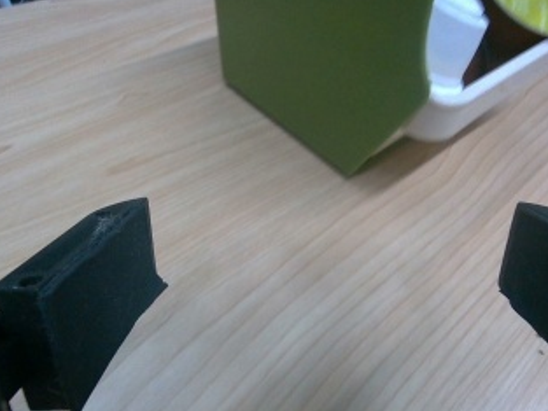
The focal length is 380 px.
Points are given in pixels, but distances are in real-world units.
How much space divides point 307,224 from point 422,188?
0.067 meters

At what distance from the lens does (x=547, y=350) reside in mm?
141

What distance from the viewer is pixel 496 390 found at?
13.3 cm

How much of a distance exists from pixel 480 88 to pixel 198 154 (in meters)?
0.142

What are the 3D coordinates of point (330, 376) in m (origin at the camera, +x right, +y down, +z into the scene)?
(0.020, 0.062, 0.137)

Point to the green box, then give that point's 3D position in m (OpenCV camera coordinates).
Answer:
(324, 74), at (0.024, -0.061, 0.175)

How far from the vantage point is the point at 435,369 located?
138 millimetres

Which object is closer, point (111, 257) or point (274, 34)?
point (111, 257)

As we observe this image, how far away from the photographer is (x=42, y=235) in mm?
178

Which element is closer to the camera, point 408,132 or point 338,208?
point 408,132

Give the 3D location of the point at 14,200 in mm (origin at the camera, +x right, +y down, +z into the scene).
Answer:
(-127, -3, 192)

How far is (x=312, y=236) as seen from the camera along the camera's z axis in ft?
0.582

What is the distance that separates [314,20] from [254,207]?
0.294ft

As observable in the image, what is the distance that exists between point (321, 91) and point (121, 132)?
121 millimetres

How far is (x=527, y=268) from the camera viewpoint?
7.9 cm

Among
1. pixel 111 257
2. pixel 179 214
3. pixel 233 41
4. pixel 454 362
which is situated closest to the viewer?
pixel 111 257

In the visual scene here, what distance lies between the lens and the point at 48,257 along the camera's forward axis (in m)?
0.068

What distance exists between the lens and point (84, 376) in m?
0.069
